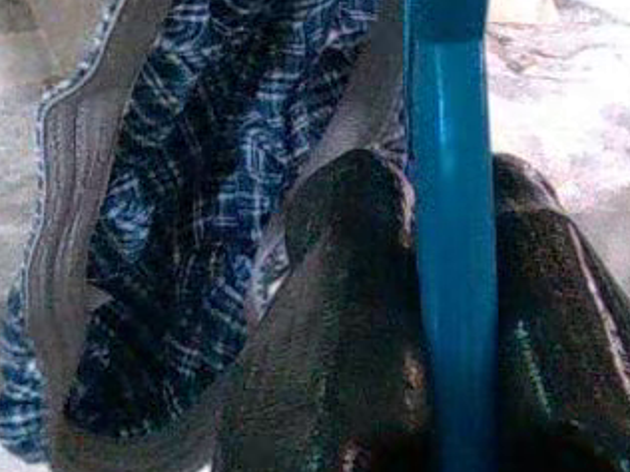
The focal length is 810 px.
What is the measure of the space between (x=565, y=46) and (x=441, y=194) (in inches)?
44.24

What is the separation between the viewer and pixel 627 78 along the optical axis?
111.0 centimetres

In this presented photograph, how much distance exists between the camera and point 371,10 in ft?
0.56

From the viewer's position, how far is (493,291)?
0.07m

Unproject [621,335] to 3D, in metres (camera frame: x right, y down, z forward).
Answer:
(0.024, 0.008, 0.063)

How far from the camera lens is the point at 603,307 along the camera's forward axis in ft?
0.21

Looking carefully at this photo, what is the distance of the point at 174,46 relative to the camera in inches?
6.98

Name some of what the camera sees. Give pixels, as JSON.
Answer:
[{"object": "bright blue plastic hanger", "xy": [451, 102]}]

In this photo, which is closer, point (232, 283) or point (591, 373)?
point (591, 373)

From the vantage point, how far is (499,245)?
72 millimetres

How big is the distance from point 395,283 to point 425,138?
0.49 inches

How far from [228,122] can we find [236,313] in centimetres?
5.0

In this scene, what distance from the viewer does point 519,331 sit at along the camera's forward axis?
0.211ft

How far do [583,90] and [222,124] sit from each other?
978 mm

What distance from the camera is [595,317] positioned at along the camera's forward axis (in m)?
0.06

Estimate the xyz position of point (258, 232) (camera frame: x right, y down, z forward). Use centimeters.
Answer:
(-1.4, -0.1, 20.7)

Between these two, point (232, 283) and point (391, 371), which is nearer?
point (391, 371)
